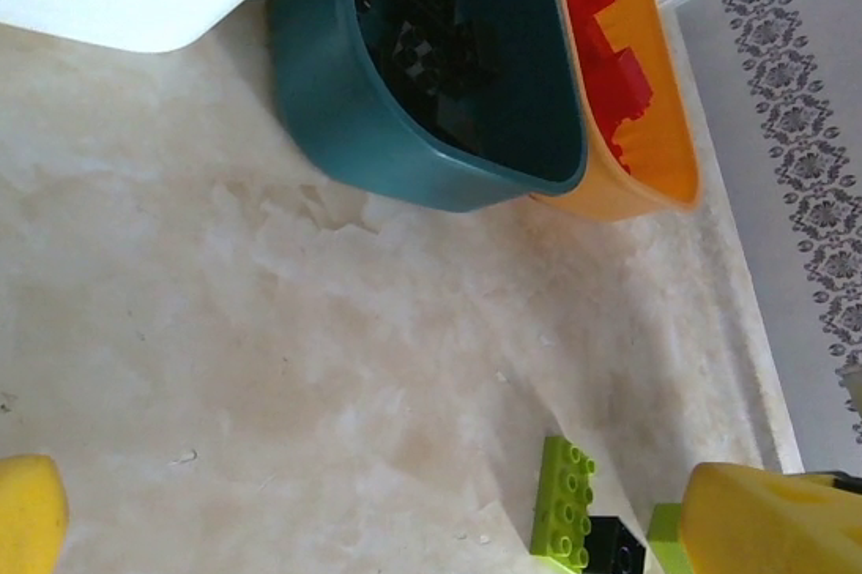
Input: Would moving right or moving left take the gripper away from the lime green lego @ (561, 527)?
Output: left
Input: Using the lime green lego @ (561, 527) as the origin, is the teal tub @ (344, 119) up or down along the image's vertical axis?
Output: up
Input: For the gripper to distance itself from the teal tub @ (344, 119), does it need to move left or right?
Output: right
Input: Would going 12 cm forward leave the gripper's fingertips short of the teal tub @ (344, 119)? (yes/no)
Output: yes
